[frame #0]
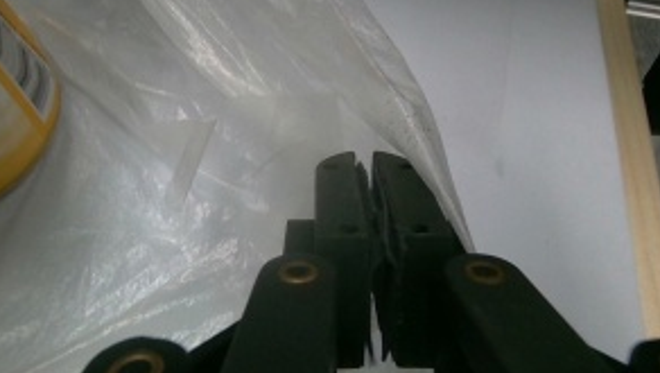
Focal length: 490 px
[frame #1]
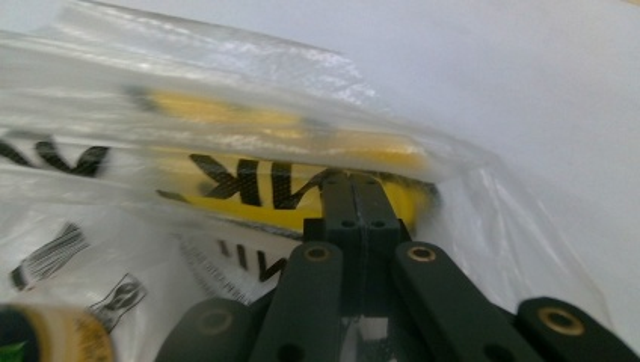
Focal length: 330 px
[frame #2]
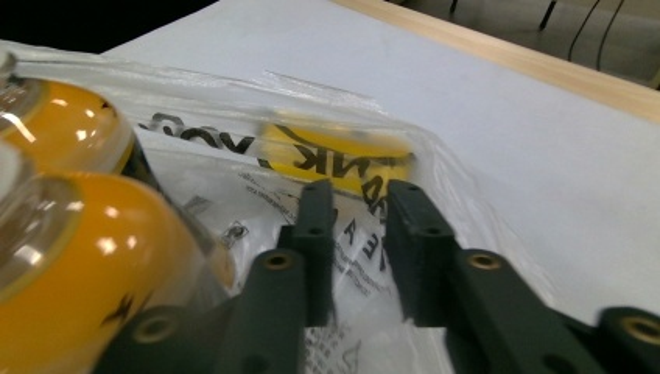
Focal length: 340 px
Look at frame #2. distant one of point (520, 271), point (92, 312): point (520, 271)
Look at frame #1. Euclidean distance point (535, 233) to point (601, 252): 4 cm
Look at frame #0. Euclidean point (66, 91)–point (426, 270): 12 cm
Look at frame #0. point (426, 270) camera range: 8 cm
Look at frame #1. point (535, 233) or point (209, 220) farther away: point (209, 220)
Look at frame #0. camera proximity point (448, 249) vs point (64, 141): point (448, 249)
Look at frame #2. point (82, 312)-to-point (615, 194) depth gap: 14 cm
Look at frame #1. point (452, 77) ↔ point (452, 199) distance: 7 cm
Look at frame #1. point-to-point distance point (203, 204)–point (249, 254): 3 cm
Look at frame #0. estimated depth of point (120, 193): 13 cm
